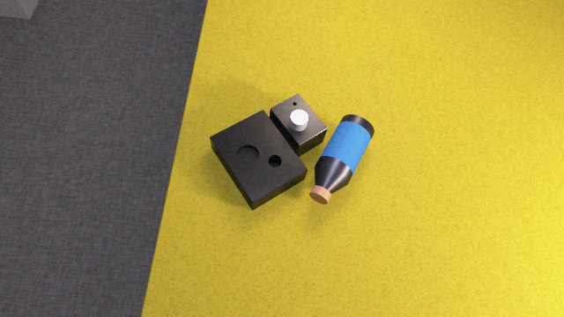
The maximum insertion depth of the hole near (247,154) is 1 centimetre.
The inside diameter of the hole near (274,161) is 2 centimetres.
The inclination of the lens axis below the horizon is 64°.
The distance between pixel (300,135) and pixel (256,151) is 7 centimetres.
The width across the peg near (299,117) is 3 centimetres.
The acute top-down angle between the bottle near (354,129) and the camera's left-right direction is 61°.
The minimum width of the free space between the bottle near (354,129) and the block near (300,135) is 1 centimetre.
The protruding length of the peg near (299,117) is 2 centimetres.
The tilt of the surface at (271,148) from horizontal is 0°.
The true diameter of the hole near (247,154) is 3 centimetres.
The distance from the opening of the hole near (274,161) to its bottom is 3 centimetres.
